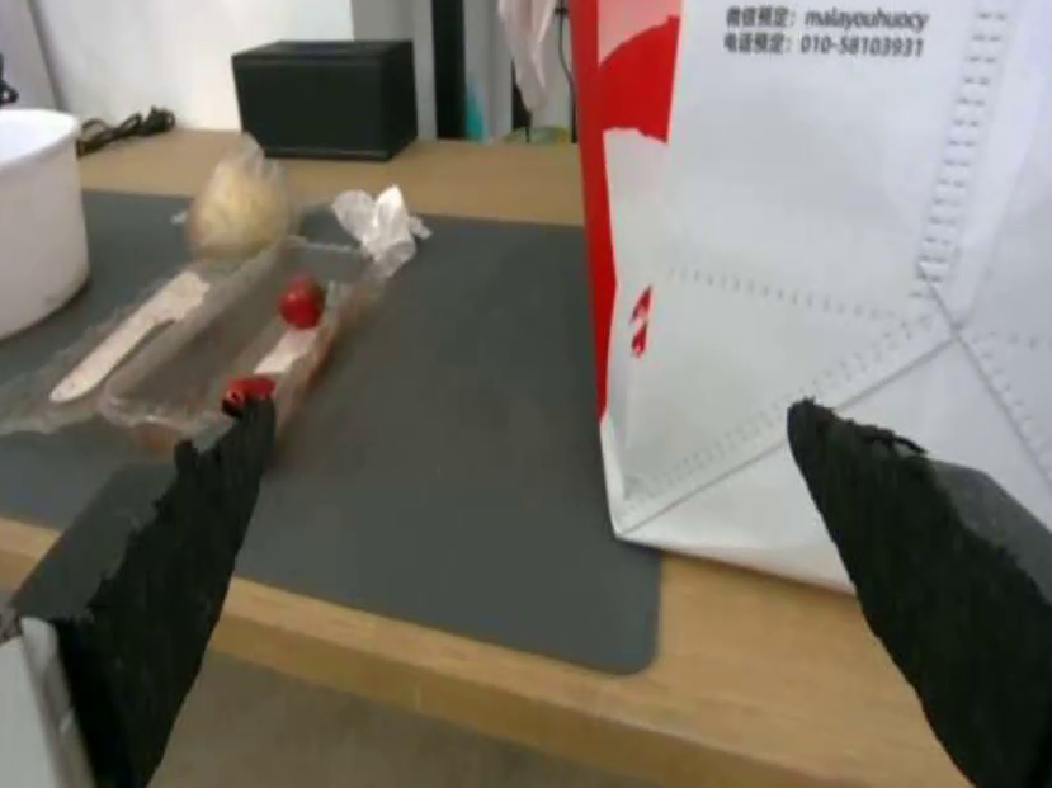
<question>Longest side of the black box — how long? Reply in plain English.</question>
<answer>close to 0.227m</answer>
<question>I want the one farther from the camera, the black box or the white tissue at (378, 222). Reply in plain English.</question>
<answer>The black box is the more distant one.</answer>
<question>How far would I have to move to get from the white tissue at (378, 222) to the black box at (320, 98) in a straight line? Reply in plain English.</question>
<answer>About 0.321m apart.</answer>
